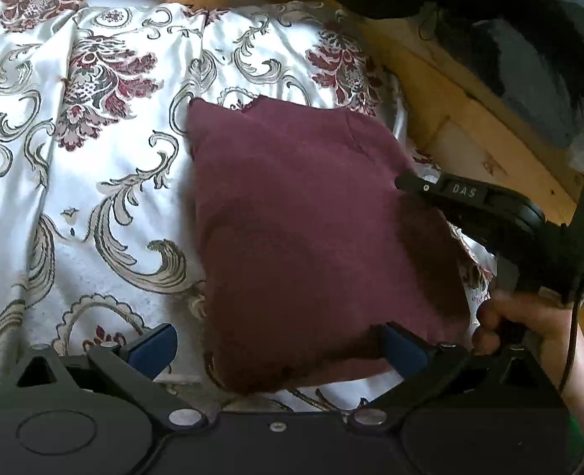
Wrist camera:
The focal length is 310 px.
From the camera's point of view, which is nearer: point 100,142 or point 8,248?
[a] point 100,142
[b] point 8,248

[b]

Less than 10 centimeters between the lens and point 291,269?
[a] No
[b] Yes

[a]

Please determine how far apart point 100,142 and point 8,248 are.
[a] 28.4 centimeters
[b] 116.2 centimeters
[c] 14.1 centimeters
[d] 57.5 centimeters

[c]

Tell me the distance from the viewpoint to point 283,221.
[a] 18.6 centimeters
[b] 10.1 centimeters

[a]

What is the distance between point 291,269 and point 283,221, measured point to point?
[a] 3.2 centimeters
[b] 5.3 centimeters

[a]

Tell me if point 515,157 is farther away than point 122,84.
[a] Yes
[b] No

[a]

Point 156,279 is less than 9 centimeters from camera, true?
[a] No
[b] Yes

[a]

